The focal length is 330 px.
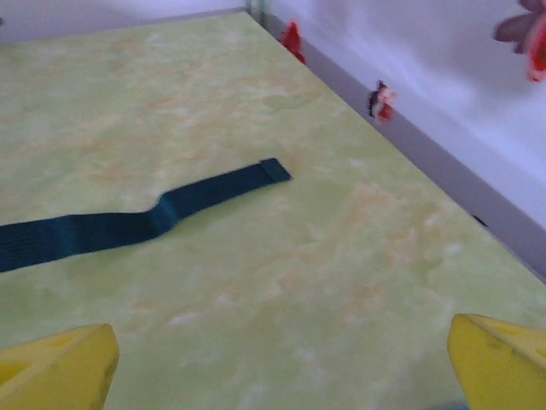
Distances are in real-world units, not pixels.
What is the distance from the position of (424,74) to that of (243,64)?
0.18 m

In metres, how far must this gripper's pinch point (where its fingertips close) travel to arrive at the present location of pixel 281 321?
0.09

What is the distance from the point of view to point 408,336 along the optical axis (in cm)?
18.2

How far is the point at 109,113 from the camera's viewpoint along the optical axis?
0.938 feet

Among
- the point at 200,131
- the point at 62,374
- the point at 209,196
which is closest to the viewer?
the point at 62,374

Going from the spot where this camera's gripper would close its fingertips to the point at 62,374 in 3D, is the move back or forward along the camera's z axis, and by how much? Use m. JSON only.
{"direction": "back", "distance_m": 0.020}

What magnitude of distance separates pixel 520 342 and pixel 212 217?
7.13 inches

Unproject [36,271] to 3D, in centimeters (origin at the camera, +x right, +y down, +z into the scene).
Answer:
(-13.8, 3.8, 18.9)

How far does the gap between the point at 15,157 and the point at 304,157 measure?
21.8 centimetres

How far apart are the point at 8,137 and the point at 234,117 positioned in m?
0.18

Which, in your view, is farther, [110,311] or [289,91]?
[289,91]

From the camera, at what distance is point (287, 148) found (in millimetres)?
274

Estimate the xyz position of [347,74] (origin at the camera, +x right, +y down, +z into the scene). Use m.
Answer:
(0.084, -0.152, 0.385)

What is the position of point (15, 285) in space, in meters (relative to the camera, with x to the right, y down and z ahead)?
(-0.145, 0.045, 0.183)

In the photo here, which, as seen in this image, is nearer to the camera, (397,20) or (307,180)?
(307,180)

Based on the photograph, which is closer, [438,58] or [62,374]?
[62,374]

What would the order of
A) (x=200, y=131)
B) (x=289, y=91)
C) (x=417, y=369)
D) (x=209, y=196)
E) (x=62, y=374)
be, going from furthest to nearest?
(x=289, y=91) > (x=200, y=131) > (x=209, y=196) > (x=417, y=369) > (x=62, y=374)

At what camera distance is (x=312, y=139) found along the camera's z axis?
28.5 centimetres

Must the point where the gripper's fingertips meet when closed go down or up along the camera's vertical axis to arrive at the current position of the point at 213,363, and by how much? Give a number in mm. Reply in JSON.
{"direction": "down", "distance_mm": 43}

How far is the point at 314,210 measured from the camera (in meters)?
0.23

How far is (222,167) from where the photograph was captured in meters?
0.25

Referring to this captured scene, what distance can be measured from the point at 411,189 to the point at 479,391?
0.631 feet

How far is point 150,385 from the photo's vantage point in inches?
6.20

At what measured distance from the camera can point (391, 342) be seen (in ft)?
0.59

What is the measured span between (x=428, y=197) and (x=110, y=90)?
0.29 meters

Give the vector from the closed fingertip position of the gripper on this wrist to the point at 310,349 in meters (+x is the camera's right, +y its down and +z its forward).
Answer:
(0.016, 0.039, 0.081)

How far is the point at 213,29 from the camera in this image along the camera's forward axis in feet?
1.33
